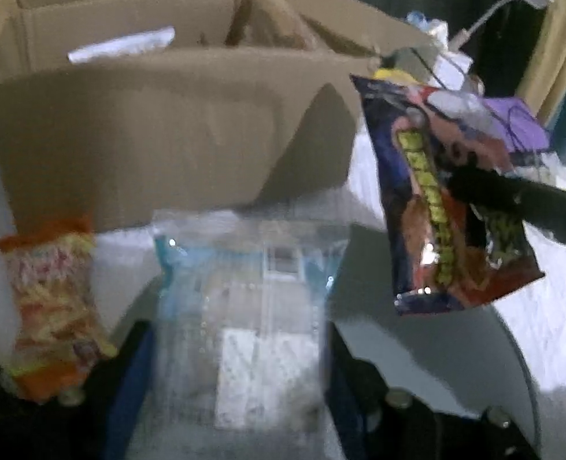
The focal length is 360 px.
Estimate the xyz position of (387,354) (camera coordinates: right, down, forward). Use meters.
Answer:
(0.070, 0.080, 0.215)

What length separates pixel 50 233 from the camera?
0.561 ft

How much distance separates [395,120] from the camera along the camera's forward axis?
0.193 metres

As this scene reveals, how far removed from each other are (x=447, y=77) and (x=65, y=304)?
0.589 m

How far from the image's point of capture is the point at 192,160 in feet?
0.694

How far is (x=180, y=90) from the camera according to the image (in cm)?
17.9

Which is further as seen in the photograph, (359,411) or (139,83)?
(139,83)

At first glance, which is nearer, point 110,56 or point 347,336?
point 110,56

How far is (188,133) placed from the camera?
0.651 ft

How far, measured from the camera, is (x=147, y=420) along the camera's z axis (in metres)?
0.085

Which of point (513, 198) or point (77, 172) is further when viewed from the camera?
point (77, 172)

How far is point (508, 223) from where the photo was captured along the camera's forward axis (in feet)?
0.541

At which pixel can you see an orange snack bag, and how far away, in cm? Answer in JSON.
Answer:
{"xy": [55, 308], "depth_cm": 14.9}

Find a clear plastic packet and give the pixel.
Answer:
[245, 318]

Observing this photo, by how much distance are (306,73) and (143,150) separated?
116mm

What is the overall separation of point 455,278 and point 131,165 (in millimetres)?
189

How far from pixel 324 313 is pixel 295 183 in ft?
0.580

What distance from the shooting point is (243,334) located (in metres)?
0.103

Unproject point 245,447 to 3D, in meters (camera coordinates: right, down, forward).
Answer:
(-0.009, 0.061, 0.086)
